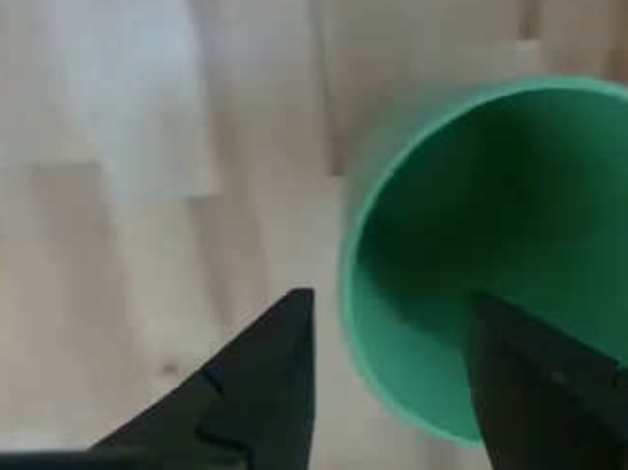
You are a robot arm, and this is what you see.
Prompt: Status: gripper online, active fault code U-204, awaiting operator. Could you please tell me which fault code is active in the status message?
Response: The active fault code is U-204.

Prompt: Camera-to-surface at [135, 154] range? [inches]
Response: 9.5 inches

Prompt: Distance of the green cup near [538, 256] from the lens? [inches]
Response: 8.1 inches

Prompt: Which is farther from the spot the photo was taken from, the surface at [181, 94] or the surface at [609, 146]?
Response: The surface at [181, 94]

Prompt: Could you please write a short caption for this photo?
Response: A robot gripper's dark fingers reach toward a green cup on a light wooden surface.

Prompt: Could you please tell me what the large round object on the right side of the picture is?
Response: A green cup

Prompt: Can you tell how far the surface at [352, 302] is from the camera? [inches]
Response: 5.5 inches

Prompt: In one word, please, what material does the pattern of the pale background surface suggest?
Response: Wood

